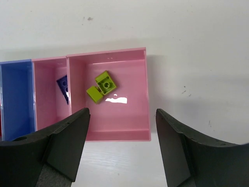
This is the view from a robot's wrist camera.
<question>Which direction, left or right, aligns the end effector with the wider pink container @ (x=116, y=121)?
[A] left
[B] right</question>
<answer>A</answer>
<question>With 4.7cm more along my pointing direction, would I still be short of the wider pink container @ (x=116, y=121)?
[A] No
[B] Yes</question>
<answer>B</answer>
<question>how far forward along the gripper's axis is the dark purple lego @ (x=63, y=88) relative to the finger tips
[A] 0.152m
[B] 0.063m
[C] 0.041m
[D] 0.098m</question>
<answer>A</answer>
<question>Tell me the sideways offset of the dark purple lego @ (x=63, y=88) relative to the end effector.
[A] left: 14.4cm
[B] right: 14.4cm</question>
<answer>A</answer>
